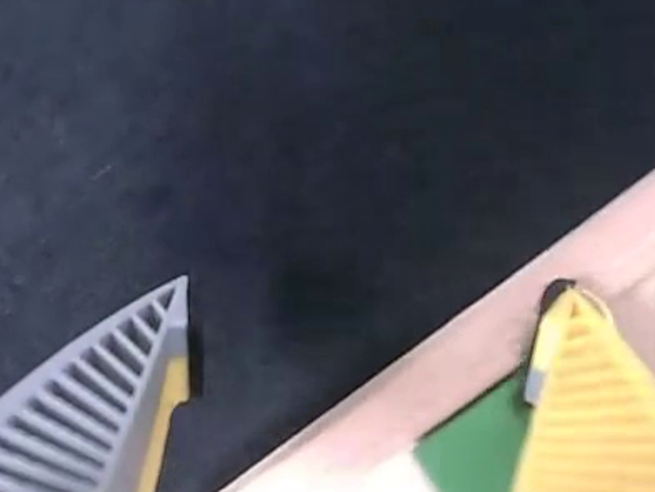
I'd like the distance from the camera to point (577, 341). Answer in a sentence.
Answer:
Point (577, 341) appears at a camera distance of 11.2 cm.
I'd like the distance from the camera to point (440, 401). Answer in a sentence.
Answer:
Point (440, 401) appears at a camera distance of 12.7 cm.
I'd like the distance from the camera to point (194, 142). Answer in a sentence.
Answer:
Point (194, 142) appears at a camera distance of 12.7 cm.
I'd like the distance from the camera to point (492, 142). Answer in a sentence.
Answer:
Point (492, 142) appears at a camera distance of 12.4 cm.
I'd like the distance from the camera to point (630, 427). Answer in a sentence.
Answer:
Point (630, 427) appears at a camera distance of 9.8 cm.
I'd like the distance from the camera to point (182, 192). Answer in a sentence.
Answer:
Point (182, 192) appears at a camera distance of 12.8 cm.
